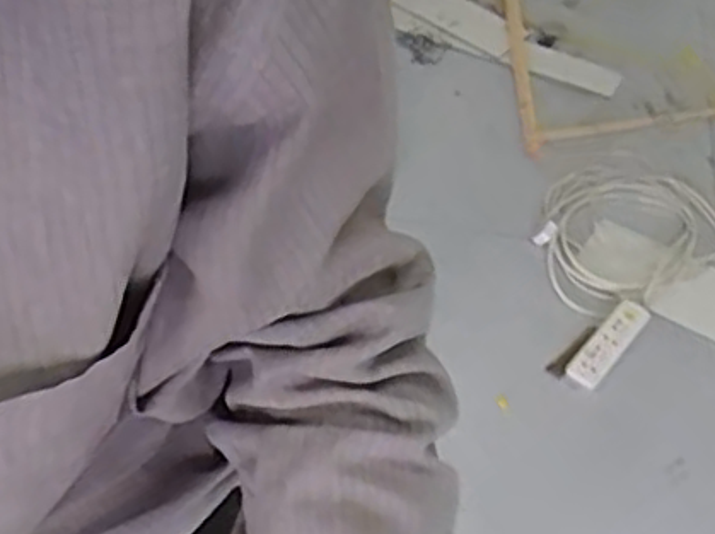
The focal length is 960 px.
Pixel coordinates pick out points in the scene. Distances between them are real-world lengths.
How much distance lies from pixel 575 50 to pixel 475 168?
17.40 inches

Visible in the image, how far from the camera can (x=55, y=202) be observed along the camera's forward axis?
22.7 centimetres

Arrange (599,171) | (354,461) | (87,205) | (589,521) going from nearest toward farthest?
(87,205)
(354,461)
(589,521)
(599,171)

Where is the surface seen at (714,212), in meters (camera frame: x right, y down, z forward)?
(0.678, -0.104, 1.839)

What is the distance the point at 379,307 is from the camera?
36.7 cm

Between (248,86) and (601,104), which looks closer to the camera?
(248,86)

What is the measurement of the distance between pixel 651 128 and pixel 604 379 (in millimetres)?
678

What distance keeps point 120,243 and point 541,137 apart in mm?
1795

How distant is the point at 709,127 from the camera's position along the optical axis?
199.2 cm

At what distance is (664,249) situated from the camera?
1.754m

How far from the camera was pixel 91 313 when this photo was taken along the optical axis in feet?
0.795

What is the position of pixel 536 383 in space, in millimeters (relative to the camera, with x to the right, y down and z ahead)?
(293, 190, 1582)

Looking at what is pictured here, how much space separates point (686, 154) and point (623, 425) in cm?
67.9

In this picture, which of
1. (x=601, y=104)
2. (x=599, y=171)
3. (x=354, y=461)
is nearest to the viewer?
(x=354, y=461)

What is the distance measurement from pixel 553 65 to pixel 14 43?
2056mm

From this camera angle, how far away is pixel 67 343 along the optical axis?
249 millimetres

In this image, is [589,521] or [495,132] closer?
[589,521]

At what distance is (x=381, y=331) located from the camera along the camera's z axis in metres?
0.366

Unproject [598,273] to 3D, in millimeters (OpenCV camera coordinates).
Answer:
(430, 12, 1726)

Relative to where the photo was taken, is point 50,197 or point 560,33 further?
point 560,33

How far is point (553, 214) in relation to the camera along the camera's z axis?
1789 millimetres

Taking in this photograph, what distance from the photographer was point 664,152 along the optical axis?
1987 mm

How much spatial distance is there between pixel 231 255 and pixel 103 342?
1.65 inches
